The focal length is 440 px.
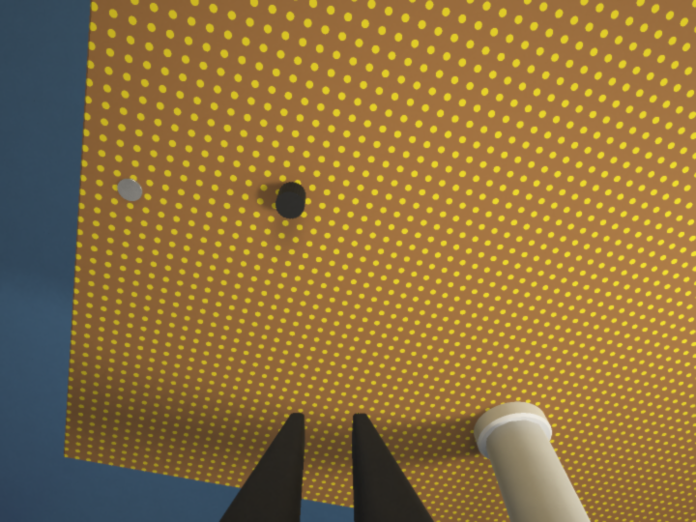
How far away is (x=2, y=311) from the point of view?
146.0cm

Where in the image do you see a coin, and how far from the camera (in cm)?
(130, 189), 38.1 cm

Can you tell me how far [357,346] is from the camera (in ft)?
1.566

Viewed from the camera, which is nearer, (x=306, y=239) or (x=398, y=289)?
(x=306, y=239)

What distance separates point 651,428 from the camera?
1.835ft

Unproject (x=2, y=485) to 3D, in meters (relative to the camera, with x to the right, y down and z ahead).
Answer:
(-1.490, 0.969, 1.892)

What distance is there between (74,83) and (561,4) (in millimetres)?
1208

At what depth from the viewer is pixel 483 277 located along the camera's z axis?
1.444 feet

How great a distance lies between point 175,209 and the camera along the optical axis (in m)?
0.393

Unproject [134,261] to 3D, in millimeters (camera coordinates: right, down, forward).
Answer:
(-203, 0, 418)

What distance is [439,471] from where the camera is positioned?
0.586 m

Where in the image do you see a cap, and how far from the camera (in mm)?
(291,200), 366 mm

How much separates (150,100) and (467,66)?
0.825 ft

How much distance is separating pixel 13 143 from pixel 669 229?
1.476 metres

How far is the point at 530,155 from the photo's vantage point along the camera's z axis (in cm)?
38.0

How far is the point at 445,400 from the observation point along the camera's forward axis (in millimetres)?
522

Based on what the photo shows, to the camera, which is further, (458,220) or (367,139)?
(458,220)

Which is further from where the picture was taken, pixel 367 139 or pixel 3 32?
pixel 3 32

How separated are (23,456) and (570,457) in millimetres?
2112
